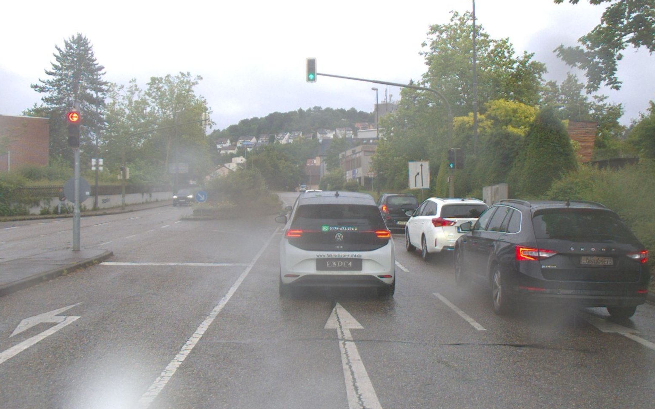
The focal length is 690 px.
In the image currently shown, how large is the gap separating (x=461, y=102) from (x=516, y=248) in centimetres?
4613

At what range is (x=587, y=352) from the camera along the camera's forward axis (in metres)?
7.95

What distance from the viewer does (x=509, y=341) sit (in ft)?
26.2

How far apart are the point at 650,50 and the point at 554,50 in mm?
2074

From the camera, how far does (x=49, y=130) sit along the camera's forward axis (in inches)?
3105

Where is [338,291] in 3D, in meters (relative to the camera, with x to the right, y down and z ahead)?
(0.16, 1.18, 9.84)

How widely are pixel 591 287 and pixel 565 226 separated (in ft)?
2.42

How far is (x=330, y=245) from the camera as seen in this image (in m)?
9.70

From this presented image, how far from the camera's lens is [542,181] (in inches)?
1007

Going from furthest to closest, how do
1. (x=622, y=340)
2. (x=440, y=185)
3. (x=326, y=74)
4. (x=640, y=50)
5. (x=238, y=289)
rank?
(x=440, y=185)
(x=326, y=74)
(x=640, y=50)
(x=238, y=289)
(x=622, y=340)

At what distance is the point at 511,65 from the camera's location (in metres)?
57.3

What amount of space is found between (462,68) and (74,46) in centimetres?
4860

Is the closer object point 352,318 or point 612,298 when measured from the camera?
point 612,298

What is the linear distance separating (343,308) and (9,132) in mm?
76426

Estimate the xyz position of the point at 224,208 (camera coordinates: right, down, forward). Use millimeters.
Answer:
(-5406, 191, 36240)

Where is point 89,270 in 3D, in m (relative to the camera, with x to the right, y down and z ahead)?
(-4.68, 1.23, 13.54)

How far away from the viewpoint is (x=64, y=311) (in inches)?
354

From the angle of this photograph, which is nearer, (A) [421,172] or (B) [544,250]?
(B) [544,250]

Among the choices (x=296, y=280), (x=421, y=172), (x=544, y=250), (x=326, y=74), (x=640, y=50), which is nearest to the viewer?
(x=544, y=250)

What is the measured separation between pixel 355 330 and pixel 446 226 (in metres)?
8.01

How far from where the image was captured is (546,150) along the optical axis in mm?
25738

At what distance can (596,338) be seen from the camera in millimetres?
7673

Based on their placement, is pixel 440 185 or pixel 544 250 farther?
pixel 440 185
